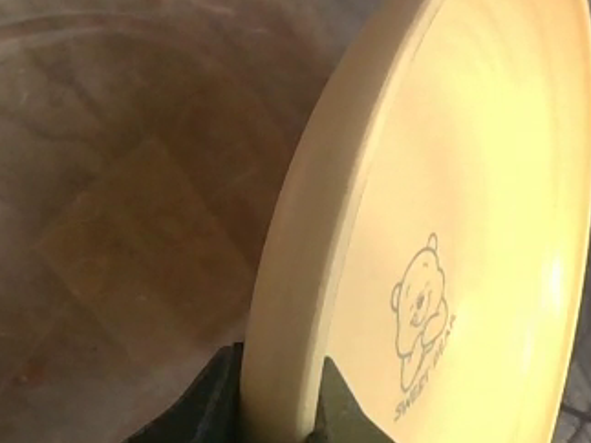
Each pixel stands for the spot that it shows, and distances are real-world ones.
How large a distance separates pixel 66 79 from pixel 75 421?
4.69 inches

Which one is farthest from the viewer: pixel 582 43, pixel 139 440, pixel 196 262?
pixel 196 262

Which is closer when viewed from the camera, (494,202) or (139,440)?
(139,440)

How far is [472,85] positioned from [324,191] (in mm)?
114

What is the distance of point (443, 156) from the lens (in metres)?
0.20

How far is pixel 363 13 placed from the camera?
0.997 ft

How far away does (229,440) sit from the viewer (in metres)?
0.10

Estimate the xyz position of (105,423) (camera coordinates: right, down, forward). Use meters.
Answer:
(-0.071, 0.075, 0.261)

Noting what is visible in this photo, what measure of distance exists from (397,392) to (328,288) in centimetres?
10.5

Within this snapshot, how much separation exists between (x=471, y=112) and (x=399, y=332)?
67 millimetres

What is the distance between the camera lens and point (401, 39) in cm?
11.4

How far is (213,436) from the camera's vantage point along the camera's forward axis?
0.10 m

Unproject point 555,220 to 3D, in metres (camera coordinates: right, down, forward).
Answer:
(0.089, 0.000, 0.245)

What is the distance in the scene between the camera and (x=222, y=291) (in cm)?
28.2

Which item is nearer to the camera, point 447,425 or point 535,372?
point 447,425

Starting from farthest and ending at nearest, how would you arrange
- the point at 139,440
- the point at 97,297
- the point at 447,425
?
1. the point at 97,297
2. the point at 447,425
3. the point at 139,440

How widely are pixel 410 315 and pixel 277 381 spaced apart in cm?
10.1

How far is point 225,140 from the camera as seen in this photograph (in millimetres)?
274

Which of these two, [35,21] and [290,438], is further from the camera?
[35,21]

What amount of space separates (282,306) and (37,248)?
0.16m

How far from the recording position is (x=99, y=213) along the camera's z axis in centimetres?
24.8

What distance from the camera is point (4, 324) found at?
0.768 feet

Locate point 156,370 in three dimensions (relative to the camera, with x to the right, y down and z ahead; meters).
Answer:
(-0.053, 0.057, 0.270)
